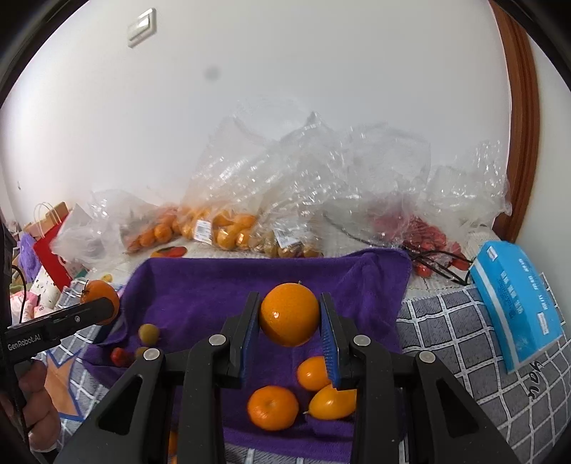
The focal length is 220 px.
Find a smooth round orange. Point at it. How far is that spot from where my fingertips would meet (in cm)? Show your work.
Where the fingertips would meet: pixel (291, 304), depth ≈ 12.9 cm
Smooth round orange: pixel (288, 313), depth ≈ 10.0 cm
Forward = object depth - fingertip depth = 10.0 - 12.9 = -2.9 cm
Right of the fingertips ≈ -0.2 cm
Down from the fingertips ≈ -0.4 cm
Straight-line distance = √(forward² + right² + down²) = √((-2.9)² + (-0.2)² + (-0.4)²) = 2.9 cm
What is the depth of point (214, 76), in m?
0.299
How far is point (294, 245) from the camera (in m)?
0.313
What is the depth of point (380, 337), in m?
0.165
